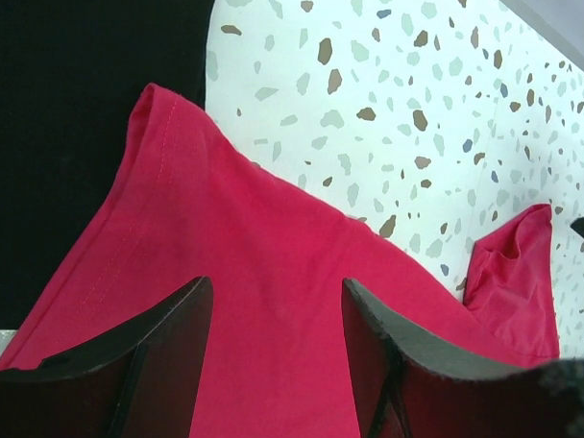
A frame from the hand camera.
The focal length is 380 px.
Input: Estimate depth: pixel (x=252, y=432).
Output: Around 282 mm.
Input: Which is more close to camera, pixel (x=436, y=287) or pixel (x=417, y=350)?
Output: It looks like pixel (x=417, y=350) is nearer.
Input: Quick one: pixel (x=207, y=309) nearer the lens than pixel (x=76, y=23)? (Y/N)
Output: Y
